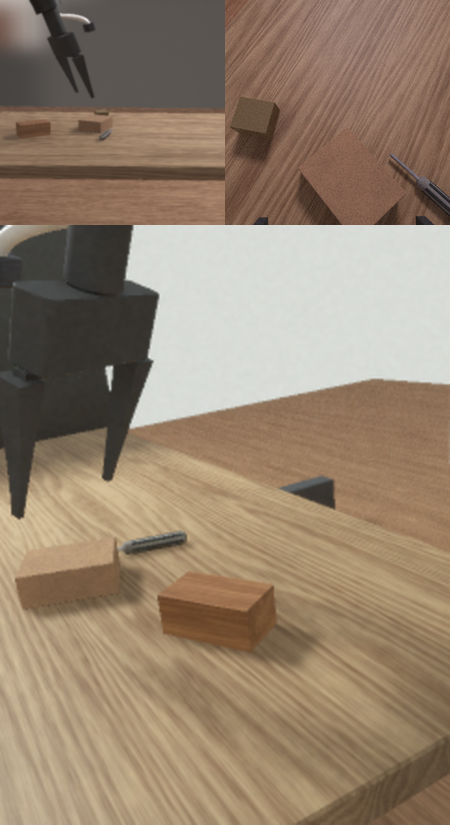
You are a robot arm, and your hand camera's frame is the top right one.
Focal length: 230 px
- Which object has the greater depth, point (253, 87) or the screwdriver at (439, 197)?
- Point (253, 87) is deeper.
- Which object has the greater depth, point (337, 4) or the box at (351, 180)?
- Point (337, 4) is deeper.
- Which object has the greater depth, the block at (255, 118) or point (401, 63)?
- Point (401, 63) is deeper.
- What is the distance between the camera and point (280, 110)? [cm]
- 29.7 cm or so.
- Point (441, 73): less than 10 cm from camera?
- Nope
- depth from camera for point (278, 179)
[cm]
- I'd estimate 27.0 cm.
